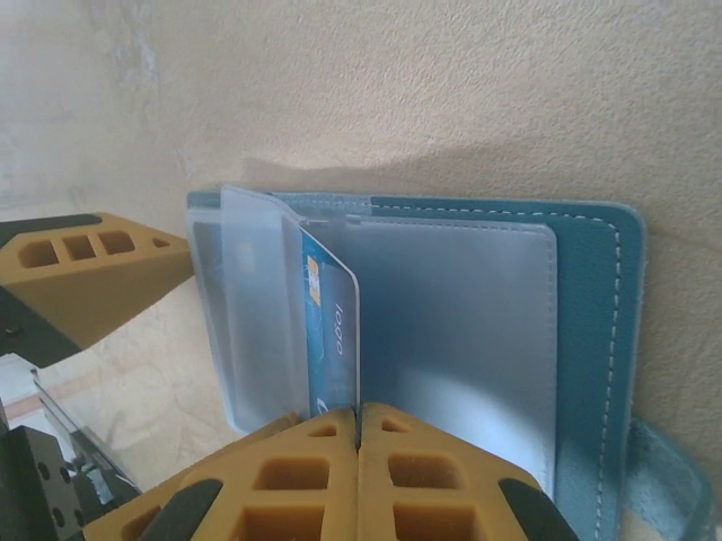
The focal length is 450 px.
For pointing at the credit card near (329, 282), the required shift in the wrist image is up.
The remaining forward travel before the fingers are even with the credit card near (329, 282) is 1 inch.
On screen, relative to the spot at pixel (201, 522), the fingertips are higher.
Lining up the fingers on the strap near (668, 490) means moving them 2 inches to the right and 0 inches down.
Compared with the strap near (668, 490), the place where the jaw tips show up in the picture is higher.
